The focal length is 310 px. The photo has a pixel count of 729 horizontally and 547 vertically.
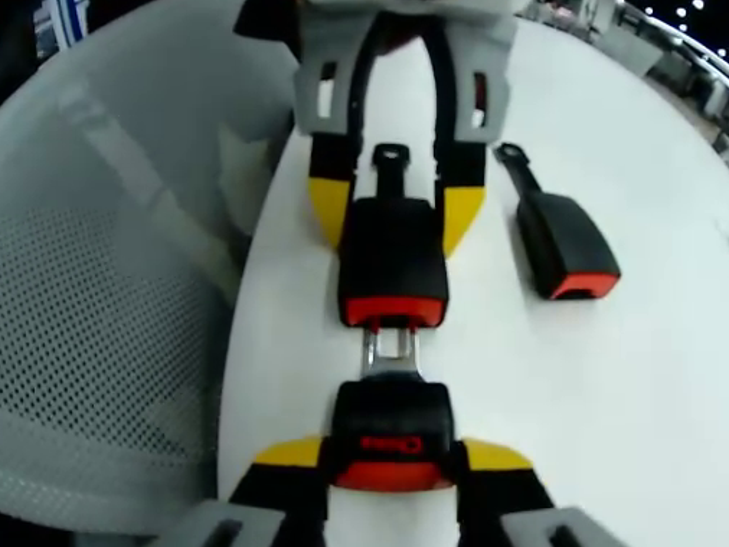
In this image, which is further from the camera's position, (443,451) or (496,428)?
(496,428)

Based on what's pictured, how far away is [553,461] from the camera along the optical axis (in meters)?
0.11

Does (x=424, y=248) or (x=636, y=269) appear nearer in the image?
(x=424, y=248)

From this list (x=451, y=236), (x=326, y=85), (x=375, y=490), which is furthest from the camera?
(x=326, y=85)

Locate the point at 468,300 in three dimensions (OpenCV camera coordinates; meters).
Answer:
(0.056, 0.014, 0.157)

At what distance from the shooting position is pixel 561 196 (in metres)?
0.17

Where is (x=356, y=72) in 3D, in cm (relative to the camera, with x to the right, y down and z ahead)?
(-0.5, -8.7, 11.0)

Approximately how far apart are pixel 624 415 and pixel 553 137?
274 millimetres

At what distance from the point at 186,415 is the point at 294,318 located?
8.1cm

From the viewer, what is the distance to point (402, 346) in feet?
0.46

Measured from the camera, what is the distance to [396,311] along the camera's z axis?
134mm

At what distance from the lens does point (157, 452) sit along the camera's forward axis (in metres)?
0.10

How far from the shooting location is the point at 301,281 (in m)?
0.17

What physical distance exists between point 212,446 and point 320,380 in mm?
77

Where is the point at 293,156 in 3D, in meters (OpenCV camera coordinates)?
(-0.059, -0.098, 0.235)

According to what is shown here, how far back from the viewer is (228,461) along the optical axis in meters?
0.12

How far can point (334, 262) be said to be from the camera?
17.4 centimetres

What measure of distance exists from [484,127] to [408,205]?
6.0cm

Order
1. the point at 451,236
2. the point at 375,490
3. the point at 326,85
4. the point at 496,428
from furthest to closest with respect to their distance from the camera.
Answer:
the point at 326,85, the point at 451,236, the point at 496,428, the point at 375,490

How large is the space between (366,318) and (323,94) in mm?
284

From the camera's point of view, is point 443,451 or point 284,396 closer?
point 443,451

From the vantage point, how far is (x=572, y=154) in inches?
9.44

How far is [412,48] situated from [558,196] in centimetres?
42.8
